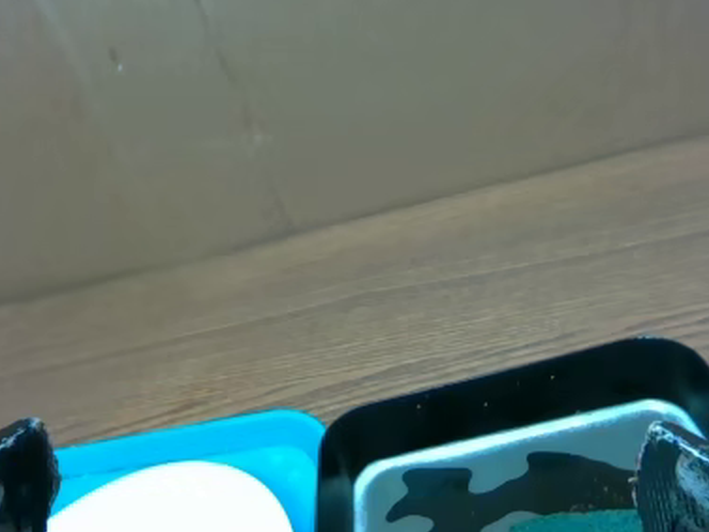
The foamy teal tray @ (266, 442) vs. the black tray @ (634, 371) — which is nearer the gripper?
=> the black tray
